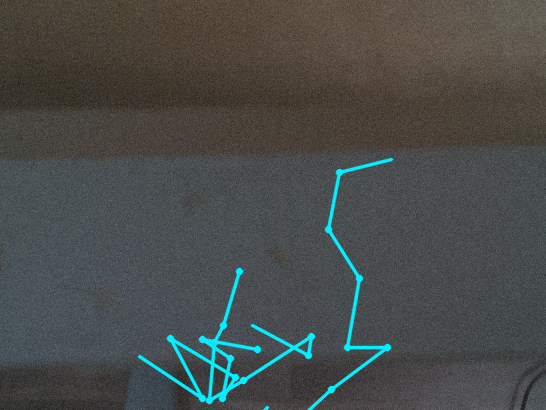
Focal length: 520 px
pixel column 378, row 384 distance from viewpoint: 0.84 m
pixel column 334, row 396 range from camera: 0.83 m
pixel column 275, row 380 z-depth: 0.84 m
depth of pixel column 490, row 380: 0.83 m
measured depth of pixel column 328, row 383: 0.84 m
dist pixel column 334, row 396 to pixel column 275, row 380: 0.10 m
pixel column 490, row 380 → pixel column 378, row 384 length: 0.18 m
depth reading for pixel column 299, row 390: 0.84 m
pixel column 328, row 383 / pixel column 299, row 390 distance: 0.05 m
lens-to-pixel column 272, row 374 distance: 0.84 m
